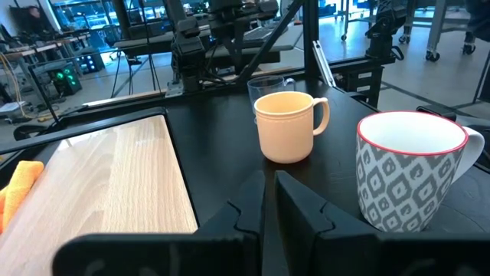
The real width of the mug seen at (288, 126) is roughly 12 cm.
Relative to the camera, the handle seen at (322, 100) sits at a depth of 37 cm.
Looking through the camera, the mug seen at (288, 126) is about 34 cm away.
